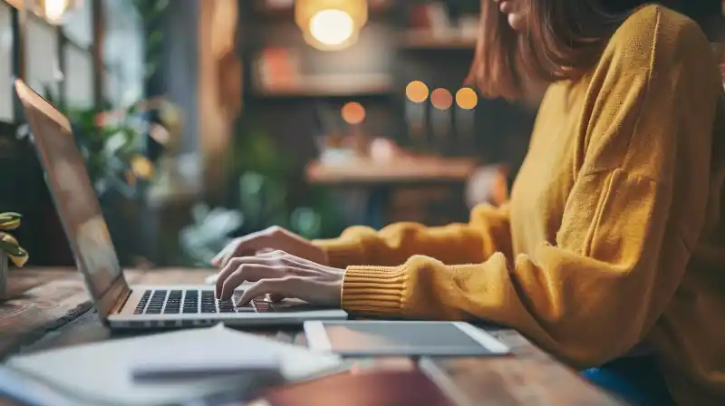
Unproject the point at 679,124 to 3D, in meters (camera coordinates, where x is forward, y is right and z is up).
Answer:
(0.77, 0.36, 0.09)

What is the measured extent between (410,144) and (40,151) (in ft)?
11.6

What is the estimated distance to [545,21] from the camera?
3.01 feet

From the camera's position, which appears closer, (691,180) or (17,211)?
(691,180)

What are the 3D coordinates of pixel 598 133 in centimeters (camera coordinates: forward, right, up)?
(79, 27, 8)

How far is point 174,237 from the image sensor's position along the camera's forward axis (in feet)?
9.40

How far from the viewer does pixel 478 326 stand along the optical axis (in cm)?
74

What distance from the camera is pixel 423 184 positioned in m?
4.00

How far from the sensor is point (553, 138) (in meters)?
1.01

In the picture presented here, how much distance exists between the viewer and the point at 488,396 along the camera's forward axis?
0.50 m

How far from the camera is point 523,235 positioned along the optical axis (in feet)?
3.50

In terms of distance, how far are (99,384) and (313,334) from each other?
221 mm

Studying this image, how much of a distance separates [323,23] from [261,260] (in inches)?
114

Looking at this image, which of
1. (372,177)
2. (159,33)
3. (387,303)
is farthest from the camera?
(372,177)

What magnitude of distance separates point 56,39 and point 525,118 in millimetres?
3003

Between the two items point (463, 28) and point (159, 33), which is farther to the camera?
point (463, 28)

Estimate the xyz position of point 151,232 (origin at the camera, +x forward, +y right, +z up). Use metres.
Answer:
(2.67, -0.82, -0.11)

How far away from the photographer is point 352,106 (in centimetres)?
415

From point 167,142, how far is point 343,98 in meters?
1.69

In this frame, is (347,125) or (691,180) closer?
(691,180)

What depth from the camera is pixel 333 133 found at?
13.6 feet

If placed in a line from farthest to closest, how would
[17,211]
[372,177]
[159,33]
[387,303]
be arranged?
[372,177] > [159,33] > [17,211] > [387,303]

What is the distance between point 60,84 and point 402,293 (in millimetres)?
1437
